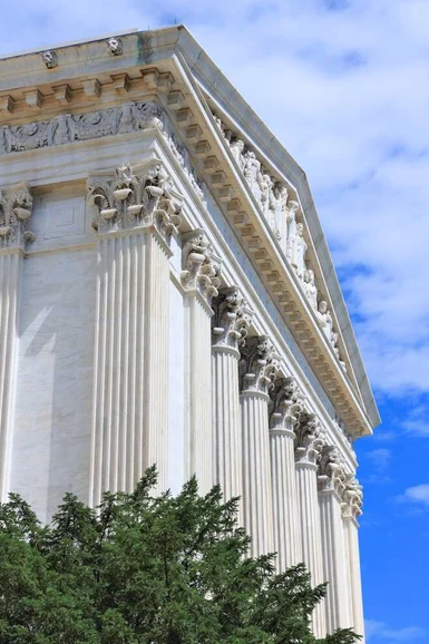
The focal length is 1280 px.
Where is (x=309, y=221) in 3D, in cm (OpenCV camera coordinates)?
(343, -365, 4645)

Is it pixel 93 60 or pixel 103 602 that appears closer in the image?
pixel 103 602

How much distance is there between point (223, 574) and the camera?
2040cm

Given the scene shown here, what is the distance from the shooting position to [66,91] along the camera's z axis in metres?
31.2

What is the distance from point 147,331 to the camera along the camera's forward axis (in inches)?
1119

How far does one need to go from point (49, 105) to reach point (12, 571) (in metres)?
15.6

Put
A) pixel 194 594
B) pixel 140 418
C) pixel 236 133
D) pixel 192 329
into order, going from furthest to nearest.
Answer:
pixel 236 133, pixel 192 329, pixel 140 418, pixel 194 594

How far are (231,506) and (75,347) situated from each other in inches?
323

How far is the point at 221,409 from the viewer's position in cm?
3460

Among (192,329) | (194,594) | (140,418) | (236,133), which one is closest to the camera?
(194,594)

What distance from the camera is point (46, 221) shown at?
31094 millimetres

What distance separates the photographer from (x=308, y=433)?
151ft

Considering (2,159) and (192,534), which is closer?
(192,534)

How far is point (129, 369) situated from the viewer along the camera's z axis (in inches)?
1106

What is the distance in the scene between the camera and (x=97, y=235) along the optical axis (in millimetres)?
30077

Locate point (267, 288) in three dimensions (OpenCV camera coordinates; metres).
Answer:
(1.71, -1.09, 41.02)

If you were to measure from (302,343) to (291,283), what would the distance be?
452 centimetres

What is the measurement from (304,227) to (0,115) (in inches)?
649

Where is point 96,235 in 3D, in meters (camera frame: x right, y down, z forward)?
(-2.78, -2.03, 30.19)

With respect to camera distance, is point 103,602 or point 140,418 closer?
point 103,602

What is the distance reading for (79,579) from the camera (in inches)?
786

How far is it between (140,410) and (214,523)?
6.60 metres

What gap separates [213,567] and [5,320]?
11.4m
